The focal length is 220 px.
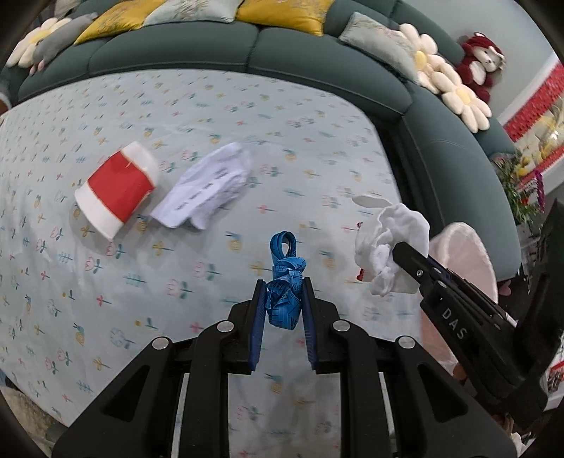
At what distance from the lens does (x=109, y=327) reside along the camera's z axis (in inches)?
5.27

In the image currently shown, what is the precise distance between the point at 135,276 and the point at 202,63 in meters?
0.748

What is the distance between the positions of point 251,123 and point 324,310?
0.269 meters

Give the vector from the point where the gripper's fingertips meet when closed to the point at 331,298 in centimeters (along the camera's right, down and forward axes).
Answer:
(4.8, 3.5, 7.4)

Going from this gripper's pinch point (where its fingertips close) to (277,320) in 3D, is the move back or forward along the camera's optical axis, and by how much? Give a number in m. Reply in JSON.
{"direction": "back", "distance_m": 0.024}

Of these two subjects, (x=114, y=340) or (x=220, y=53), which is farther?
(x=220, y=53)

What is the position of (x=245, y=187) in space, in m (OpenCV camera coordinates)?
(-0.041, -0.045, 0.230)

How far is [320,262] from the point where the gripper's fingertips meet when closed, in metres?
0.095

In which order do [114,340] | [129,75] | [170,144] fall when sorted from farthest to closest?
[129,75], [170,144], [114,340]

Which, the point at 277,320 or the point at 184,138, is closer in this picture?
the point at 277,320

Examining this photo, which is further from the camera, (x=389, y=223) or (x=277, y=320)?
(x=389, y=223)

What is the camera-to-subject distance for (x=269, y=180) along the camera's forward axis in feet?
0.792

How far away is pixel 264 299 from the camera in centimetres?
10.5

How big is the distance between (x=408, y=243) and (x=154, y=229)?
0.227m

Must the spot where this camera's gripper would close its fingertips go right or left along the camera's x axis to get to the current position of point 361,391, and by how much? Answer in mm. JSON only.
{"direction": "right", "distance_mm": 21}

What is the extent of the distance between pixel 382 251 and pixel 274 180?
14.4 centimetres

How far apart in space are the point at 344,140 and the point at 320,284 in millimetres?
230

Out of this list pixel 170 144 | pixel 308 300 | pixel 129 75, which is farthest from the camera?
pixel 129 75

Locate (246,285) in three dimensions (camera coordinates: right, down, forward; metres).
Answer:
(-0.033, 0.051, 0.189)

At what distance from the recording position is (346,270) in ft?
0.727

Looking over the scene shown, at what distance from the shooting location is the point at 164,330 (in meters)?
0.151

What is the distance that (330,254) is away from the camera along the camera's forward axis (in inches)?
8.82

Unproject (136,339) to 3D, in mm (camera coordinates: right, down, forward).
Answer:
(-127, 96, 140)

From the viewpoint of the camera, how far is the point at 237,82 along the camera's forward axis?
0.315 m

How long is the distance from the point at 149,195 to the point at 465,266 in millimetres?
564

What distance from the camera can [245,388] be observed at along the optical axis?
0.149m

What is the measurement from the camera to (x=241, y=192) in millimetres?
226
